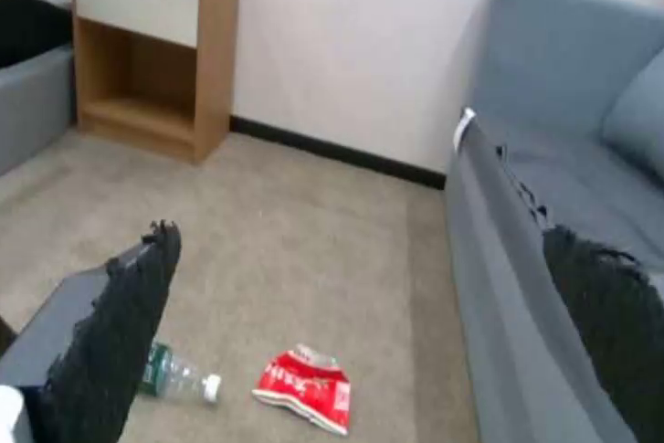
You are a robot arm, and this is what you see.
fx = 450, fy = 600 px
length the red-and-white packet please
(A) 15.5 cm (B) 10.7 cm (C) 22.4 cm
(A) 15.5 cm
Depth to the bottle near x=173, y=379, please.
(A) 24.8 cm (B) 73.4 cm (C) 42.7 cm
(B) 73.4 cm
